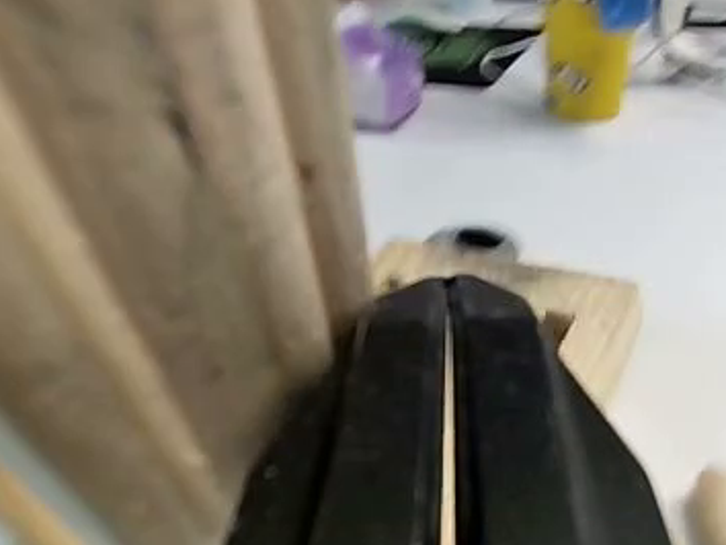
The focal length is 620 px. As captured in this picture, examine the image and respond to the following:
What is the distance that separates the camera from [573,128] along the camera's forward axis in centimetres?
50.9

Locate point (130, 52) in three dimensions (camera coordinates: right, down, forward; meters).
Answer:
(-0.022, -0.021, 0.064)

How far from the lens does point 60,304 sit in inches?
2.79

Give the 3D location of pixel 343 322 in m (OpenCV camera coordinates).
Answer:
(-0.003, 0.007, 0.086)

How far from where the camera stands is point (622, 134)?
0.49 metres

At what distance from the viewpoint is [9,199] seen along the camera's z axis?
64 mm

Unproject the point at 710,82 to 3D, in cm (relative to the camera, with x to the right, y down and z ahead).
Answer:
(33.1, -18.1, 56.3)

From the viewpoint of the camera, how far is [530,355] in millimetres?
70

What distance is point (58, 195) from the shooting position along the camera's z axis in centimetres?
6.8

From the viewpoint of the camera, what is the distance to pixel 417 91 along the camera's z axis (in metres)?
0.52

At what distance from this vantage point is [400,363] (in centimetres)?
7.1

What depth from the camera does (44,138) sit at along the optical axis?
65mm
